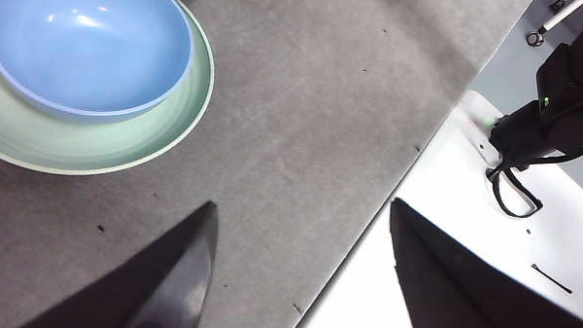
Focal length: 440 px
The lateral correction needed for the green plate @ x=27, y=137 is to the left.
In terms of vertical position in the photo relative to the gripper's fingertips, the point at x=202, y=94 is further up.
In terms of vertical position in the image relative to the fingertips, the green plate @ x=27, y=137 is further up.
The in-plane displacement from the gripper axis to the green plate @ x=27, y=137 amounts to 19.7 cm left and 5.9 cm down.
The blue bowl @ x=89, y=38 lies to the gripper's left.
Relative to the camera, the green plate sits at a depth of 31.3 cm.
